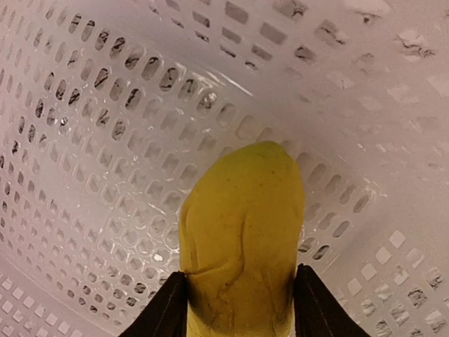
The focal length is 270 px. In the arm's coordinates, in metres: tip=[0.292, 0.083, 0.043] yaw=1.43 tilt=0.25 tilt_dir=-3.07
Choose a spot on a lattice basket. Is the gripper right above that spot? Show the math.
Lattice basket: at (136, 69)
Spot straight below the gripper: (236, 283)
Offset right in the image ~ -0.046 m
Offset up in the image ~ 0.081 m
Image right, in the arm's axes = (cos(yaw), sin(yaw)) = (cos(1.43), sin(1.43)) = (0.140, 0.990)
Image up, in the arm's axes = (-sin(yaw), cos(yaw)) = (-0.990, 0.140)
Move = offset right * image right + offset up * image up = -0.046 * (0.140, 0.990) + 0.081 * (-0.990, 0.140) = (-0.087, -0.034) m
Goal = tip + move = (0.292, 0.083) + (-0.087, -0.034) = (0.205, 0.049) m
Length of the move = sqrt((-0.087)**2 + (-0.034)**2) = 0.093 m
Lined up (within 0.02 m)? 0.093 >= 0.02, so no
